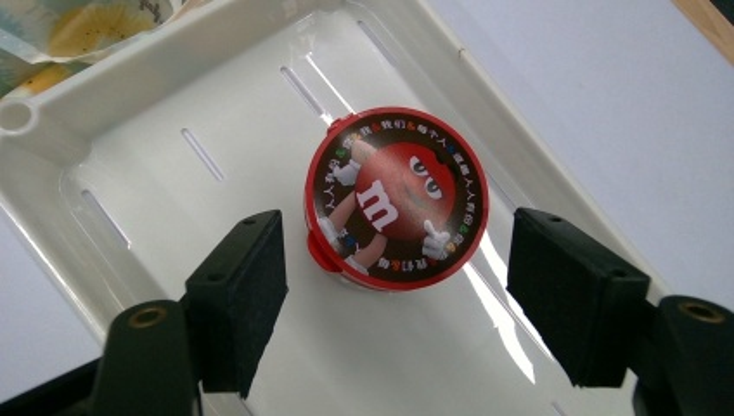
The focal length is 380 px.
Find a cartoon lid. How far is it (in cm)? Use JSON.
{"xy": [395, 201], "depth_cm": 12.6}
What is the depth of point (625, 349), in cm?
7.2
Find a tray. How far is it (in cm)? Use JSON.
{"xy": [163, 146], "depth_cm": 19.5}
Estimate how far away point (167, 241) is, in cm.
18.7
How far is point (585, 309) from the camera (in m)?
0.075
